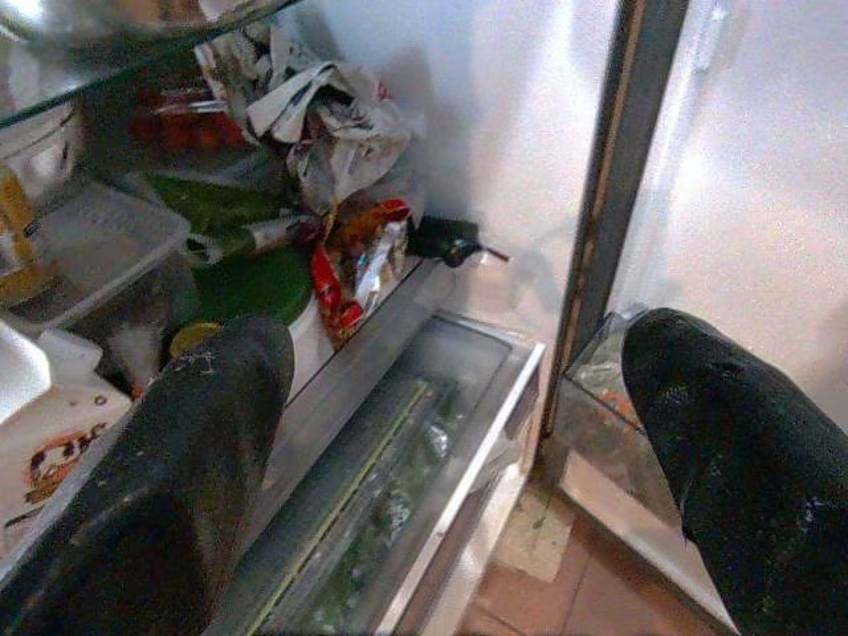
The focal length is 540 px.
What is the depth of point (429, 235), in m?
0.513
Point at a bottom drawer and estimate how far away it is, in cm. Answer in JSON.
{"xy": [339, 562], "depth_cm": 46.7}
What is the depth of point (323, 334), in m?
0.457
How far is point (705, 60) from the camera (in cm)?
32.7
